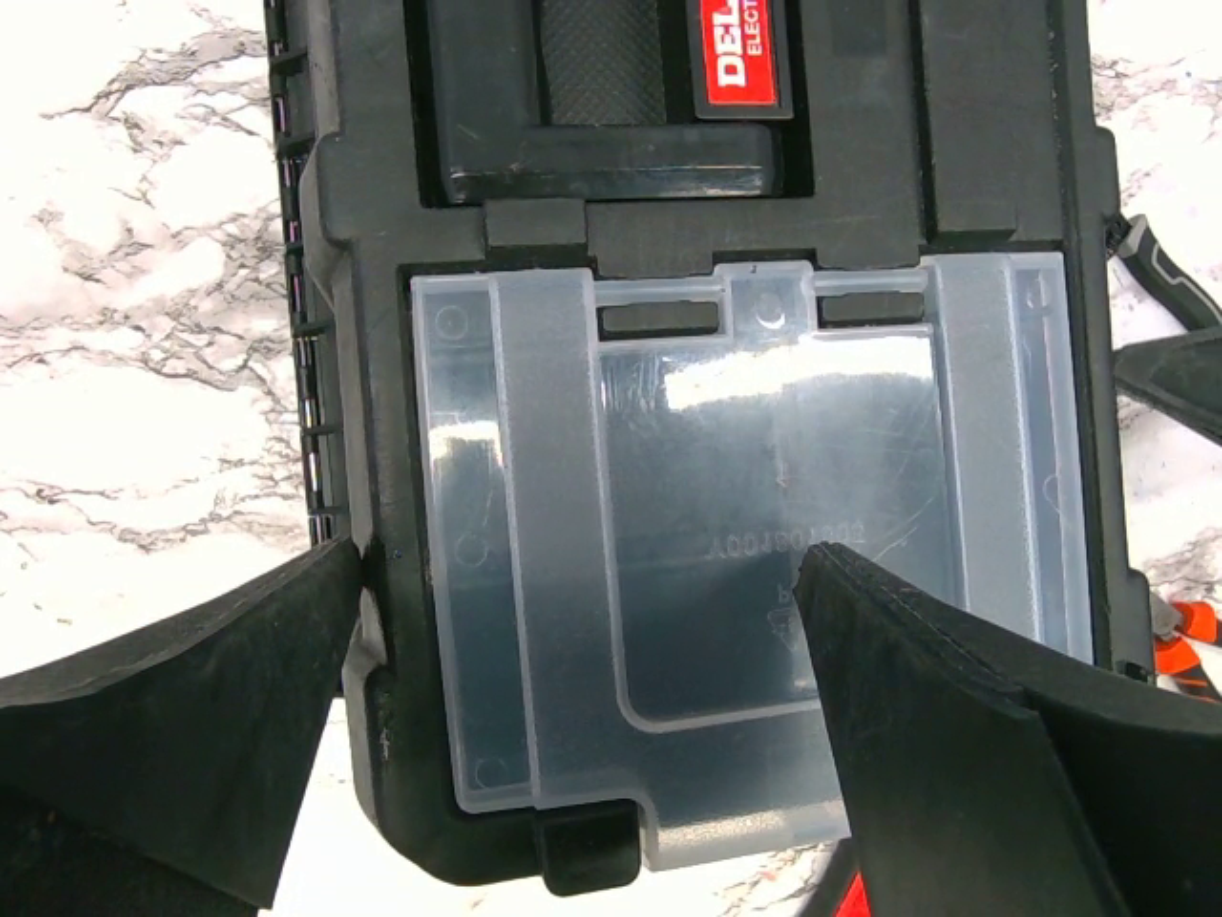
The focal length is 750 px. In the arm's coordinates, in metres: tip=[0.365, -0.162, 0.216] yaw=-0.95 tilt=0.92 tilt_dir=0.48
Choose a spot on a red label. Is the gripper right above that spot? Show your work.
Red label: at (736, 29)
Spot straight below the gripper: (583, 562)
Error right in the image ≈ 0.030 m
Error up in the image ≈ 0.107 m
Image right, in the arm's axes = (cos(yaw), sin(yaw)) = (cos(-0.95), sin(-0.95)) = (0.582, -0.813)
Image up, in the arm's axes = (-sin(yaw), cos(yaw)) = (0.813, 0.582)
Move = error right * image right + error up * image up = 0.030 * (0.582, -0.813) + 0.107 * (0.813, 0.582) = (0.104, 0.038) m
New position = tip + move = (0.365, -0.162) + (0.104, 0.038) = (0.469, -0.124) m
Length of the move = sqrt(0.104^2 + 0.038^2) = 0.111 m
Lined up (within 0.02 m)? 0.111 >= 0.02, so no
